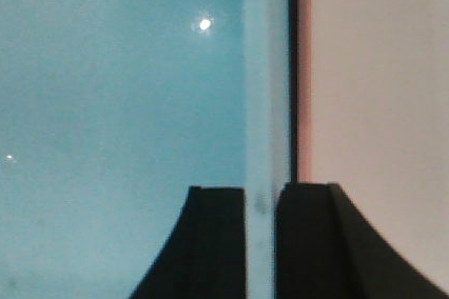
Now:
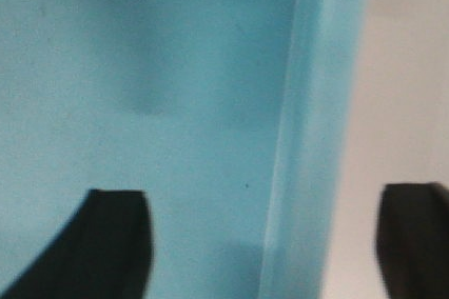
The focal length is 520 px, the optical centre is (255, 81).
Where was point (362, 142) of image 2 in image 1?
[375, 141]
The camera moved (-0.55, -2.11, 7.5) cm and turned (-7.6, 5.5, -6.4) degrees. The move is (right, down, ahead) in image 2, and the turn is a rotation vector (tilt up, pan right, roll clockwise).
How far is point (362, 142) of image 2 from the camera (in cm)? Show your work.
In image 1: (375, 141)
Lens distortion: small
Corrected for the turn = (375, 141) rotated by (7.6, -5.5, 6.4) degrees = (319, 81)
Shift in y = 81 - 142 = -61 px
Pixels from centre = 81 - 81 = 0 px
Depth = (focal length * move down - pixels from centre * move ahead) / shift = (520 * (-2.11) - 0 * 7.5) / (-61) = (-1097.2 - 0) / (-61) = -1097.2 / (-61) = 18.0 cm
